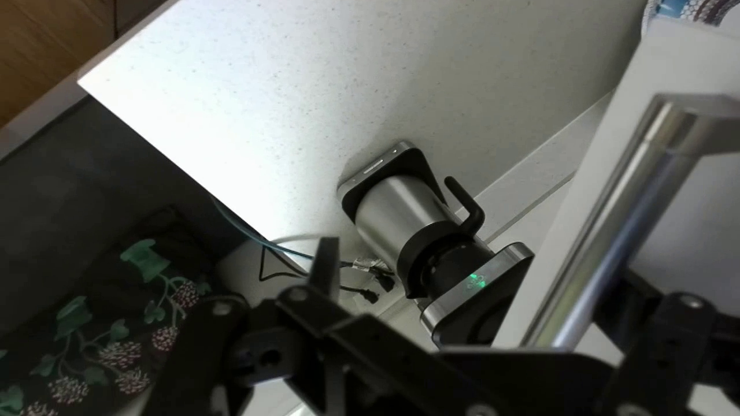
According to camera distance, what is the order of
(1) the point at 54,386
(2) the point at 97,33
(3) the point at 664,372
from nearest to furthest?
(3) the point at 664,372
(1) the point at 54,386
(2) the point at 97,33

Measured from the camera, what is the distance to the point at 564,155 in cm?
89.3

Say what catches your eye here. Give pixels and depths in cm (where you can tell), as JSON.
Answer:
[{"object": "coffee maker", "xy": [427, 242], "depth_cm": 61.6}, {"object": "metal handle", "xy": [620, 231]}, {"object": "counter", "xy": [288, 116], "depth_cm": 62.6}]

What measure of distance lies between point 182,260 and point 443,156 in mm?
650

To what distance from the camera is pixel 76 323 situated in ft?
3.206

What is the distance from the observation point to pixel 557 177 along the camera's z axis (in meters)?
0.873

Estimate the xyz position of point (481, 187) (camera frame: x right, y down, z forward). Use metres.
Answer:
(0.234, -0.048, 0.916)

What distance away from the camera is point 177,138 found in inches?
22.56

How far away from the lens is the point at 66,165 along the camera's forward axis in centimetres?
87.3

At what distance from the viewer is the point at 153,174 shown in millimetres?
955

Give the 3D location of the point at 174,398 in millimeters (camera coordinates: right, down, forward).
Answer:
(-38, 36, 80)

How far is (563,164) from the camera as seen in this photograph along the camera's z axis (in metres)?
0.883

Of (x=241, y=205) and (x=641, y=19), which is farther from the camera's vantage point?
(x=641, y=19)

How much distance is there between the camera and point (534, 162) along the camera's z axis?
0.913 meters

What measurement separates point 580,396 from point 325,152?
24.84 inches

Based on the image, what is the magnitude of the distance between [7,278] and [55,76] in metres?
0.587

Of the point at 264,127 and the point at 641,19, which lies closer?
the point at 264,127

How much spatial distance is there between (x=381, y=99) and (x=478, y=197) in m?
0.357
